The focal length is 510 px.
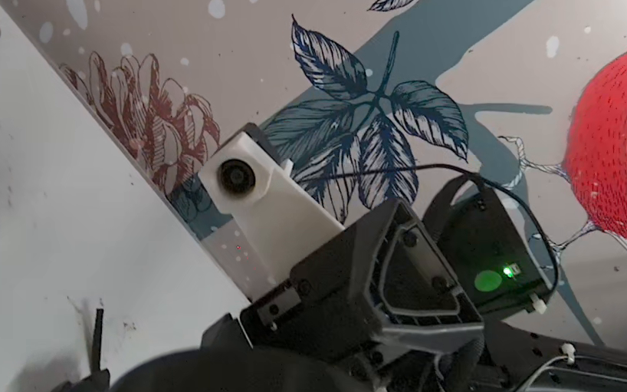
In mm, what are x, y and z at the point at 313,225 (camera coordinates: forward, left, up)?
(271, 2, -13)

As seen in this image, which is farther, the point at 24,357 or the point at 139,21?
the point at 139,21

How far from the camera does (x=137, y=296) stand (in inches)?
22.10

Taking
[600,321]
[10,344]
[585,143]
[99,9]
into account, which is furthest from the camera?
[600,321]

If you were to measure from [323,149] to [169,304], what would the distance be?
0.283 m

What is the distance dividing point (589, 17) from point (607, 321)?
408 millimetres

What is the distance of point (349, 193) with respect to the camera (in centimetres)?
75.2

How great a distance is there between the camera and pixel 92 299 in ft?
1.653

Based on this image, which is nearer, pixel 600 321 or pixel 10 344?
pixel 10 344

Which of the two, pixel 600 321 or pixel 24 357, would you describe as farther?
pixel 600 321

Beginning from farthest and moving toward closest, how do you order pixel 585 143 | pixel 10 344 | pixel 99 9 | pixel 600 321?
1. pixel 600 321
2. pixel 585 143
3. pixel 99 9
4. pixel 10 344

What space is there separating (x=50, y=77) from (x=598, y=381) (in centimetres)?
60.3

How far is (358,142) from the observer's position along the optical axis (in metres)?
0.715

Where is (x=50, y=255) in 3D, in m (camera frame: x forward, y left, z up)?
(0.482, 0.259, -0.054)

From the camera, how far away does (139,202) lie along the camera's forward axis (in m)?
0.640

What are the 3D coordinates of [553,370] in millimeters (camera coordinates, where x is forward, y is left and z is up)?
(331, -132, -89)

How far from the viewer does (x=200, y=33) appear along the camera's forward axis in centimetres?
65.8

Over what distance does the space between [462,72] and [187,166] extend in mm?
397

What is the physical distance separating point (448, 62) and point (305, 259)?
0.461 m

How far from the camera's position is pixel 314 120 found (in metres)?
0.705

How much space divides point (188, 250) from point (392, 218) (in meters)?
0.493

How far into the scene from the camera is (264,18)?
643 millimetres

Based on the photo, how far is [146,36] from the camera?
664mm
